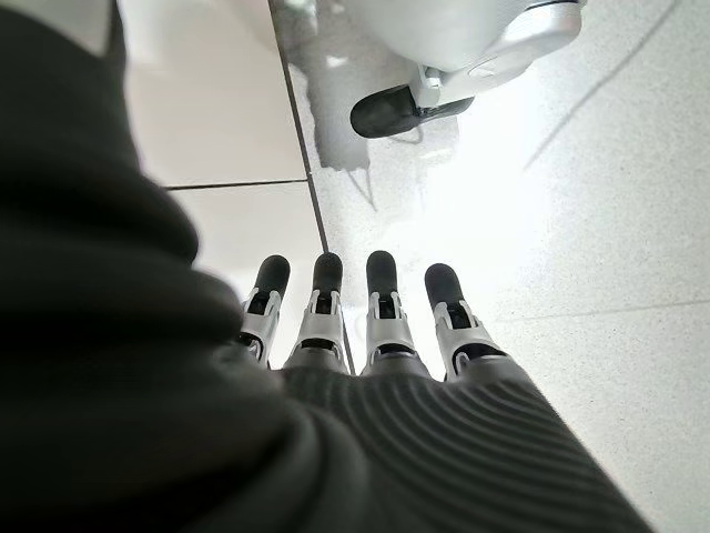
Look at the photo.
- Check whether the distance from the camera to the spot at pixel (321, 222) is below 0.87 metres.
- yes
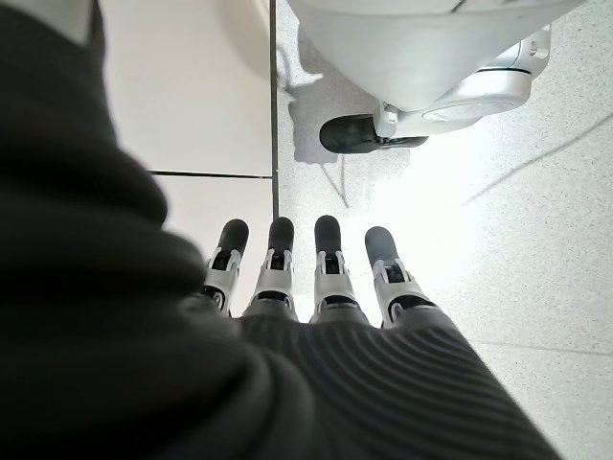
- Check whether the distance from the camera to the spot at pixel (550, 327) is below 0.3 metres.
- no
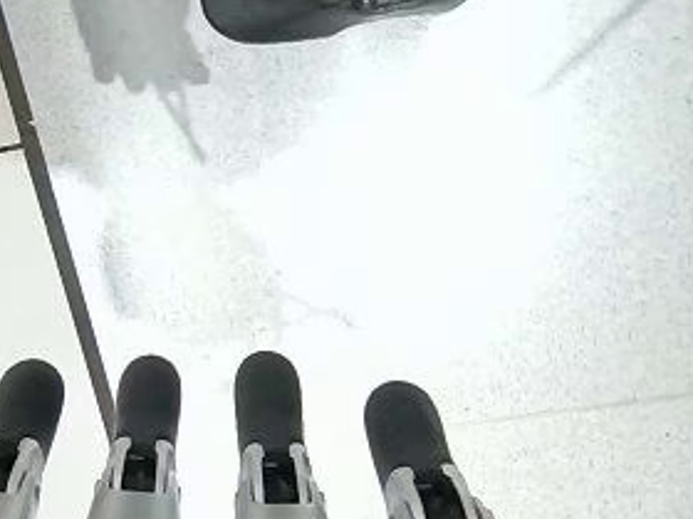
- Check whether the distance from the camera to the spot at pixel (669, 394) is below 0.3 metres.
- no
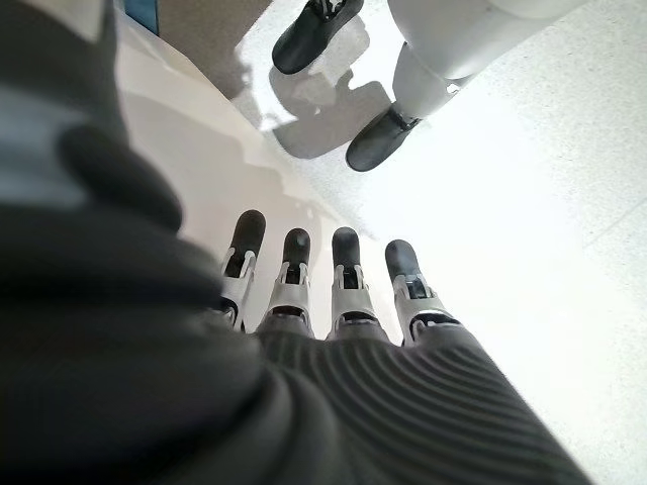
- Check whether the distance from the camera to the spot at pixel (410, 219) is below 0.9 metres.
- yes
